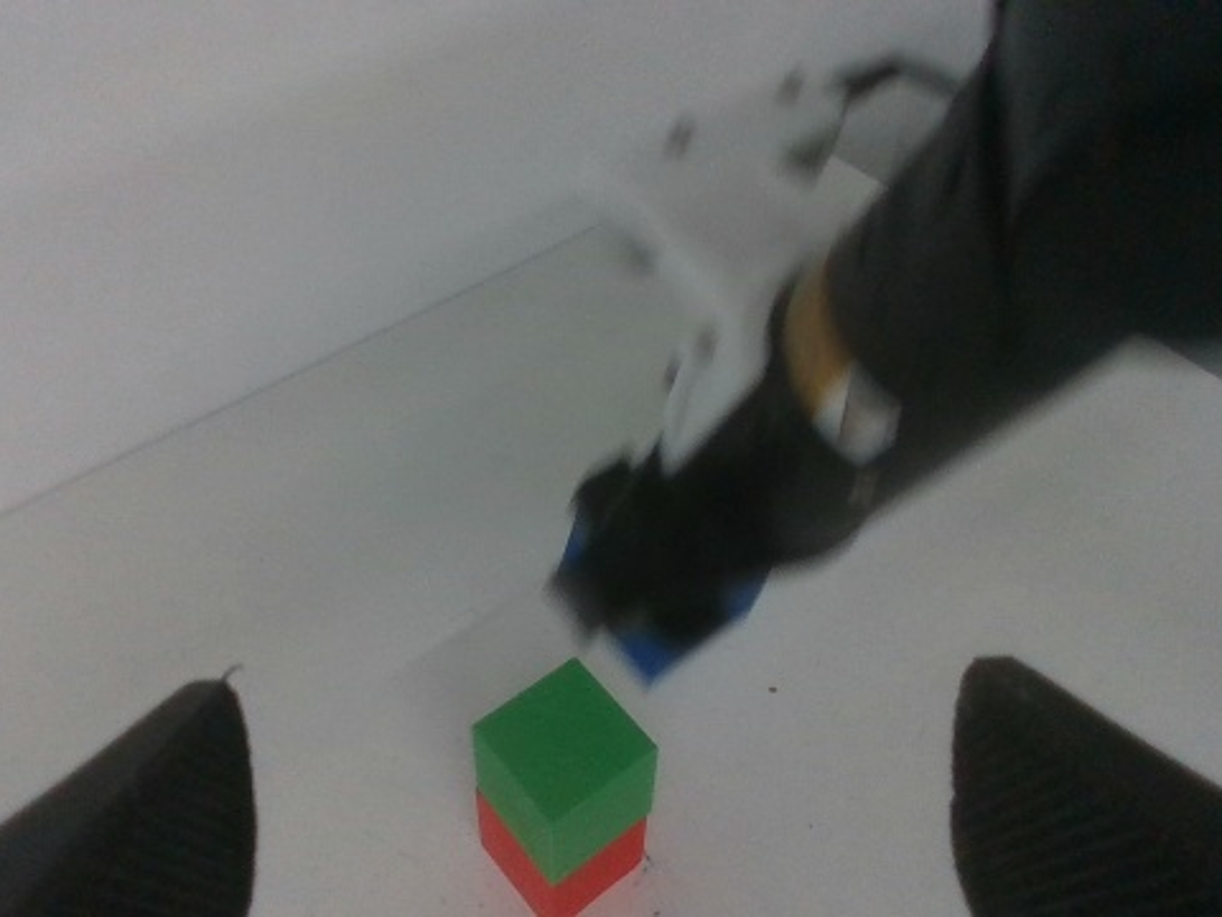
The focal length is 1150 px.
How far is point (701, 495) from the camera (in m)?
0.294
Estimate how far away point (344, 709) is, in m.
0.565
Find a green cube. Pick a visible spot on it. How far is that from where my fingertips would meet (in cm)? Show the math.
Where the fingertips would meet: pixel (602, 759), depth ≈ 11.9 cm
Green cube: pixel (561, 747), depth ≈ 43.0 cm
Ahead = object depth - fingertip depth = 43.0 - 11.9 = 31.1 cm
Right of the fingertips ≈ -0.5 cm
Down from the fingertips ≈ 7.6 cm
Total distance = √(ahead² + right² + down²) = √(31.1² + (-0.5)² + 7.6²) = 32.0 cm
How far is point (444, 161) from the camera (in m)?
0.708
